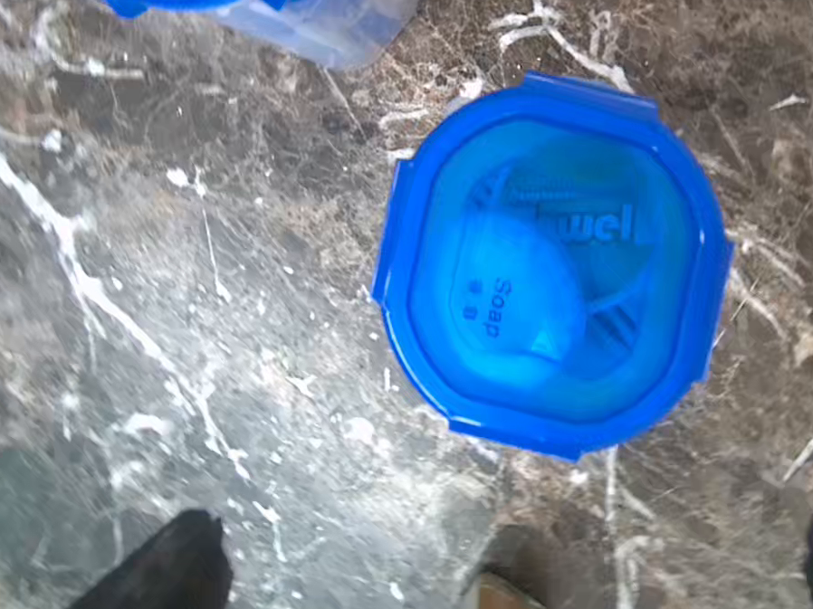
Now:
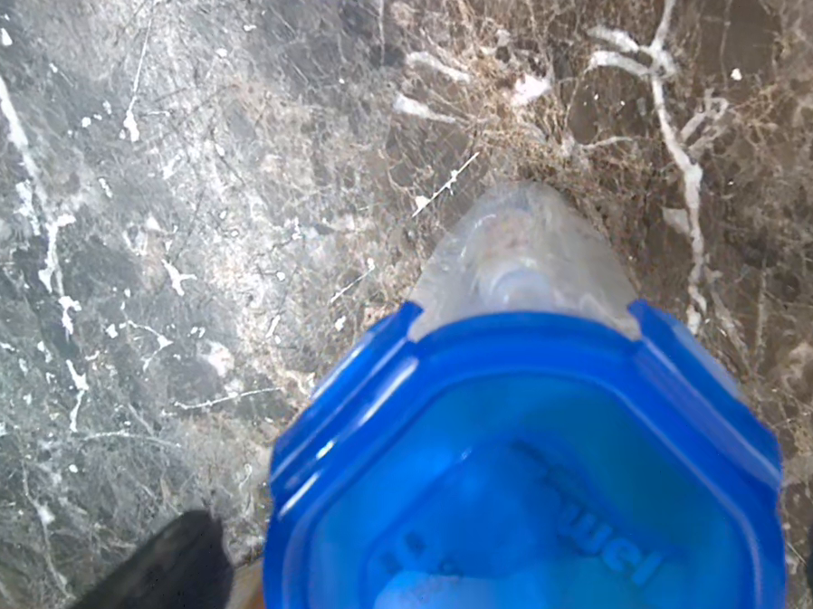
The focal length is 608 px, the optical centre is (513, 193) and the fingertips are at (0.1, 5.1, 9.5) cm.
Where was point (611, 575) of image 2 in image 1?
[608, 243]
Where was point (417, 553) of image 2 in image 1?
[480, 292]
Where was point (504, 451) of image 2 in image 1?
[501, 204]
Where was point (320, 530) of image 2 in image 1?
[411, 306]
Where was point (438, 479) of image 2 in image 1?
[465, 232]
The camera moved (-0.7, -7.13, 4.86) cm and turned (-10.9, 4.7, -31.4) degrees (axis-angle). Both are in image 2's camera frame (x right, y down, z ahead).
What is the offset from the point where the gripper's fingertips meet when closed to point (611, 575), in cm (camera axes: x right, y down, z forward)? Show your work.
In image 1: (608, 243)
Lens distortion: small
Corrected for the turn = (608, 243) rotated by (10.9, -4.7, 31.4) degrees = (551, 161)
Shift in y = 161 - 575 = -414 px
Pixels from centre = 161 - 193 = -32 px
Depth = (focal length * move down - pixels from centre * move ahead) / shift = (608 * (-7.13) - (-32) * 4.86) / (-414) = (-4335.04 - (-155.52)) / (-414) = -4179.52 / (-414) = 10.1 cm
Right of the camera ≈ 1.6 cm
Down from the camera ≈ 5.9 cm
Offset = (right, down, depth) - fingertips = (1.6, 5.9, 10.1) - (0.1, 5.1, 9.5) = (1.5, 0.8, 0.6) cm
If I closed now, would that point be between the fingertips? maybe
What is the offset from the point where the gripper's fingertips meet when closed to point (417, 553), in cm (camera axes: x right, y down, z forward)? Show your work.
In image 1: (480, 292)
Lens distortion: small
Corrected for the turn = (480, 292) rotated by (10.9, -4.7, 31.4) degrees = (416, 136)
Shift in y = 136 - 553 = -417 px
Pixels from centre = 136 - 193 = -57 px
Depth = (focal length * move down - pixels from centre * move ahead) / shift = (608 * (-7.13) - (-57) * 4.86) / (-417) = (-4335.04 - (-277.02)) / (-417) = -4058.02 / (-417) = 9.7 cm
Right of the camera ≈ -1.5 cm
Down from the camera ≈ 5.4 cm
Offset = (right, down, depth) - fingertips = (-1.5, 5.4, 9.7) - (0.1, 5.1, 9.5) = (-1.6, 0.3, 0.2) cm
If I closed now, would that point be between the fingertips? yes
